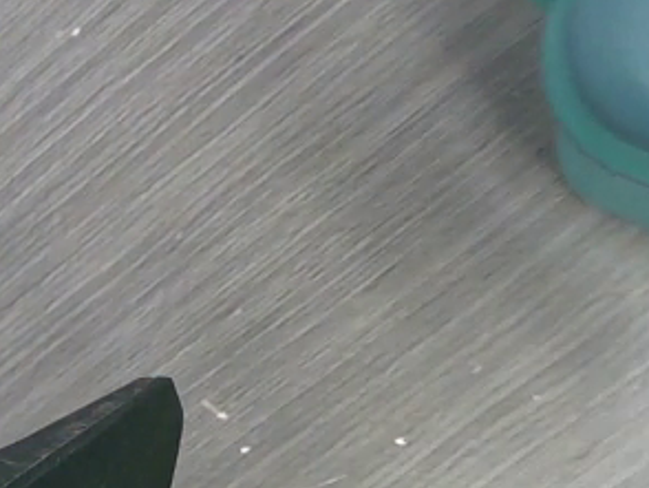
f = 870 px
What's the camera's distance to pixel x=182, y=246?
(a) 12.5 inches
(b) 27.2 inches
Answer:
a
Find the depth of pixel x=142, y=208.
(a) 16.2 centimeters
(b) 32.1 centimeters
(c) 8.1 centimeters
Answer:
b
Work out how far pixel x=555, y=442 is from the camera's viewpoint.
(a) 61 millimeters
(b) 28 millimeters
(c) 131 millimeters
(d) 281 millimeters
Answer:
d
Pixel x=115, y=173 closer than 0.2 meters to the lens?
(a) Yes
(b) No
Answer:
b
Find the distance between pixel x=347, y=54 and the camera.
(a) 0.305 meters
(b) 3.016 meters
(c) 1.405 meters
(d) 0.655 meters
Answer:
a
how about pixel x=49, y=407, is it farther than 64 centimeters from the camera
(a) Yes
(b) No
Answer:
b
